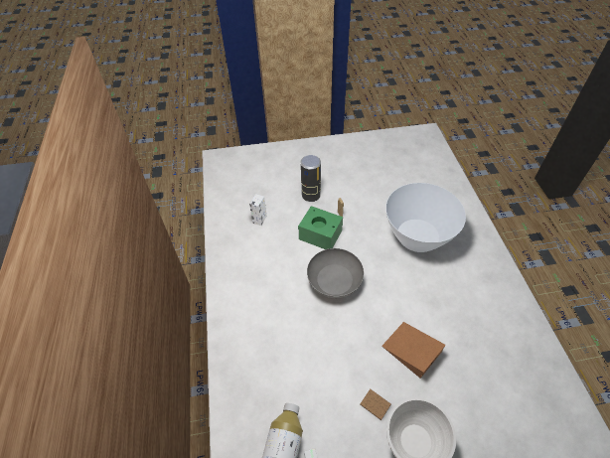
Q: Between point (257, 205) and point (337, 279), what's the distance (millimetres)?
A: 274
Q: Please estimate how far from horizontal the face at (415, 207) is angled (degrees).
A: 63
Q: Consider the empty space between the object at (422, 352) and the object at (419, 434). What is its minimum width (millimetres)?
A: 64
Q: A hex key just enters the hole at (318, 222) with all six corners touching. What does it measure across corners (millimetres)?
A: 37
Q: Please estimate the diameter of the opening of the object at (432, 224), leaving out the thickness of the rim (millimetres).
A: 191
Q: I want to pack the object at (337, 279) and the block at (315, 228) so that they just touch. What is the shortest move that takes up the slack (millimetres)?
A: 18
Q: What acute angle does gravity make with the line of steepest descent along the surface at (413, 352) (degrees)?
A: 71
